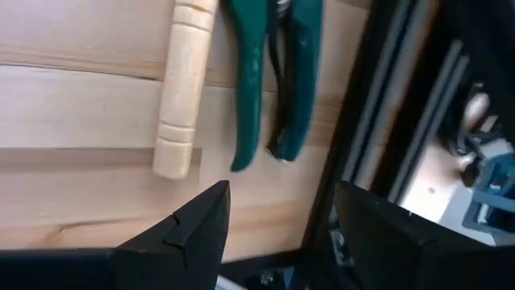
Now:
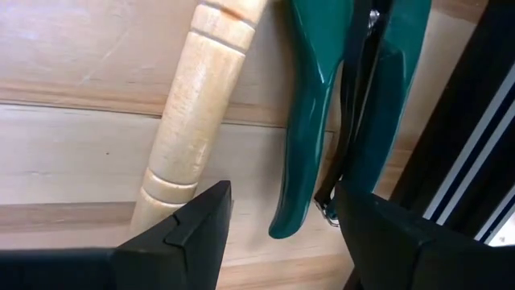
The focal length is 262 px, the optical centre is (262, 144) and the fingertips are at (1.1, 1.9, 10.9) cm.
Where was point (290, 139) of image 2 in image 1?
[239, 98]
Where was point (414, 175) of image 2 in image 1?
[341, 132]
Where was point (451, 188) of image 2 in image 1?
[364, 144]
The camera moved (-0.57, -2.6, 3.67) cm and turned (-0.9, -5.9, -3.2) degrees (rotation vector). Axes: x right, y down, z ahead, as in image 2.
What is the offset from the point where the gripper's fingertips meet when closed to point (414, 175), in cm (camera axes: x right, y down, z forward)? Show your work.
In image 1: (341, 132)
Lens distortion: small
With the camera's turn undone = (341, 132) rotated by (0.9, 5.9, 3.2) degrees = (372, 133)
Parallax in x = 372 - 414 = -42 px
Pixels from centre = 372 - 262 = 110 px
Depth = (focal length · move right - pixels from centre · move ahead) / parallax = (262 · (-0.57) - 110 · 3.67) / (-42) = (-149.34 - 403.7) / (-42) = -553.04 / (-42) = 13.2 cm
Right of the camera = (x - centre x) · depth / focal length = (414 - 262) · 13.2 / 262 = 7.7 cm
Down from the camera = (y - centre y) · depth / focal length = (175 - 144) · 13.2 / 262 = 1.6 cm
Offset = (right, down, depth) - fingertips = (7.7, 1.6, 13.2) - (1.1, 1.9, 10.9) = (6.6, -0.3, 2.3) cm
Would the fingertips close on that exact spot? no
